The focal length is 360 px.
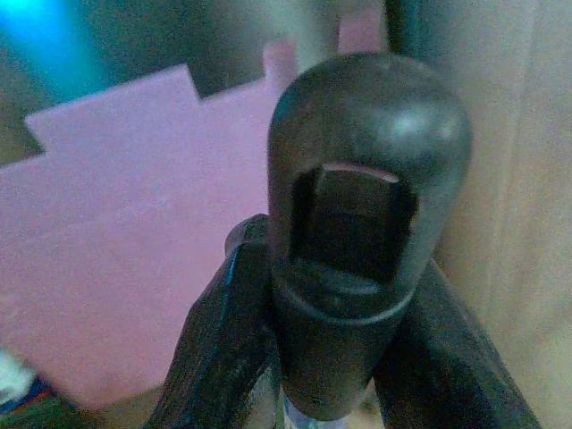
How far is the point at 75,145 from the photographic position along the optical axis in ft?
1.049

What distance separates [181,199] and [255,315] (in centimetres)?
33.4

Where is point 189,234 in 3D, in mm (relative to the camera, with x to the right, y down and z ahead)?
(-108, 22, 400)

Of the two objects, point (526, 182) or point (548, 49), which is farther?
point (526, 182)

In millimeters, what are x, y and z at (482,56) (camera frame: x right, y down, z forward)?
(202, -165, 373)

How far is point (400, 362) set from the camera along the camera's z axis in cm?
6.3

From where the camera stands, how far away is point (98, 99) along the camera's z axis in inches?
12.07

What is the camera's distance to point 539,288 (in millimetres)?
415

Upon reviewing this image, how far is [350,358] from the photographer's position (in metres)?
0.065

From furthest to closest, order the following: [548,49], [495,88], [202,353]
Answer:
[495,88] > [548,49] > [202,353]

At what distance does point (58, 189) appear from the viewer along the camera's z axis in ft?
1.103

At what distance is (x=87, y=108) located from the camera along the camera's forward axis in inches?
12.10

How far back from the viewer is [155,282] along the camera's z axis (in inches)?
16.63

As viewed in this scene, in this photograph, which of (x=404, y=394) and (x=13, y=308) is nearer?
(x=404, y=394)

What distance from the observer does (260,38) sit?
32.0cm

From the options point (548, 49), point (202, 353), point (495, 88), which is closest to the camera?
point (202, 353)

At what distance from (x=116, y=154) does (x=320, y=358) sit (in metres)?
0.325

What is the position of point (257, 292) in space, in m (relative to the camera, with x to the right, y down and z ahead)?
(-0.005, 0.014, 0.065)

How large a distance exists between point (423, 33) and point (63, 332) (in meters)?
0.566

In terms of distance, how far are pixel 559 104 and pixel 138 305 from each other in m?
0.478

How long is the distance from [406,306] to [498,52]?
0.389 metres

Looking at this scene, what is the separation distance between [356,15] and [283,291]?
347mm

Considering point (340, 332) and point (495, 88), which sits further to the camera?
point (495, 88)
